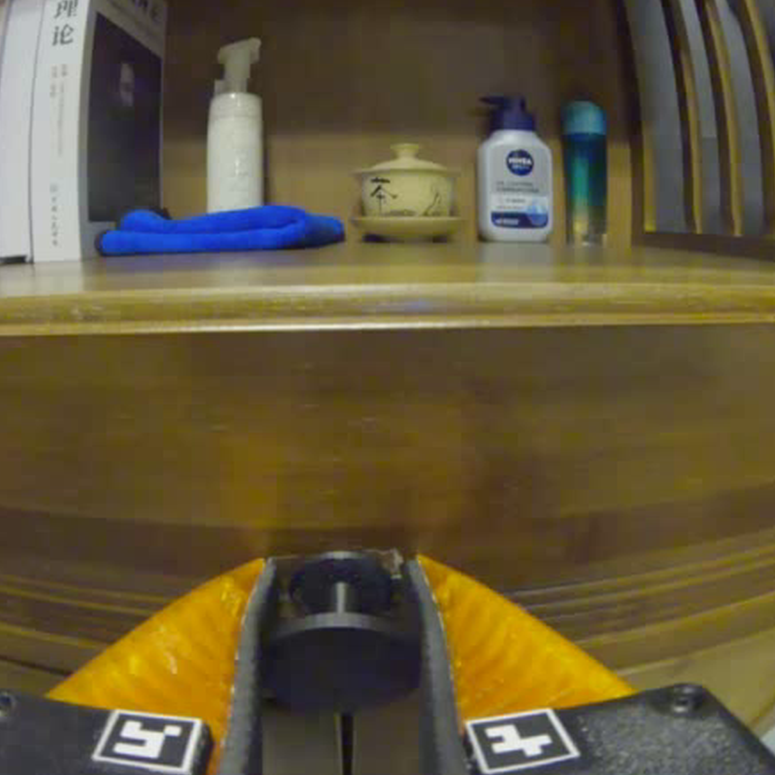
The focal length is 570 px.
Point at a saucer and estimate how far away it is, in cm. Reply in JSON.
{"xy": [408, 231], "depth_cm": 39.8}
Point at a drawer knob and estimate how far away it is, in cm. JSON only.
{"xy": [339, 639], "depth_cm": 9.9}
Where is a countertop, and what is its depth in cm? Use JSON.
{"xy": [352, 289], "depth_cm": 12.6}
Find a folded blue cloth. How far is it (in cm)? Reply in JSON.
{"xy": [219, 229], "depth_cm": 33.7}
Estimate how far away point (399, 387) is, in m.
0.13
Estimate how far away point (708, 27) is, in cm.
28.2
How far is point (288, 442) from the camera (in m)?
0.13
